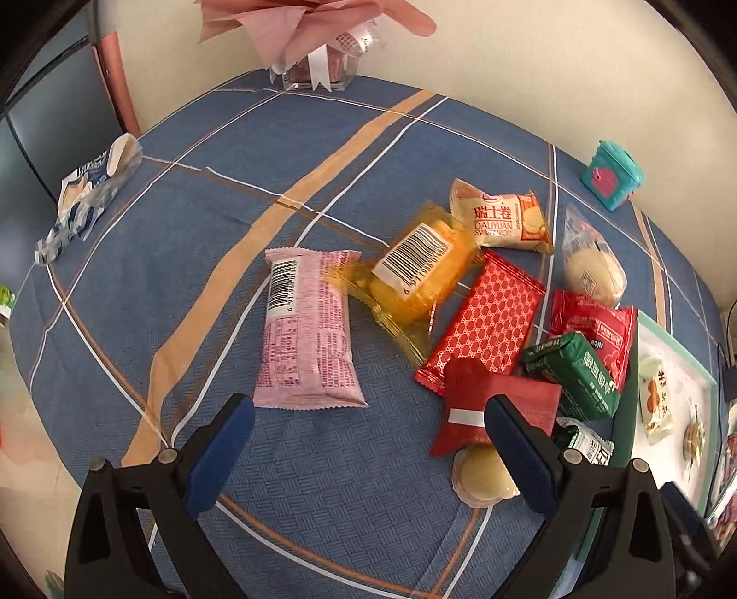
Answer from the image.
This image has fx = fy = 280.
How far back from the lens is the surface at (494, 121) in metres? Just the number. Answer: 0.336
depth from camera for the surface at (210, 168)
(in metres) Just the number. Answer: 0.243
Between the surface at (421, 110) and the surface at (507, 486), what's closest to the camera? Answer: surface at (507, 486)
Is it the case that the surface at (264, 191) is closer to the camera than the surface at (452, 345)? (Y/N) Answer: N
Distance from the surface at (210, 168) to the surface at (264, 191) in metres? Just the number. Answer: 0.092
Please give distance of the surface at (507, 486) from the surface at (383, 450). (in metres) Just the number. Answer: 0.074
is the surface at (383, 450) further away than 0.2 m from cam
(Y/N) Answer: N
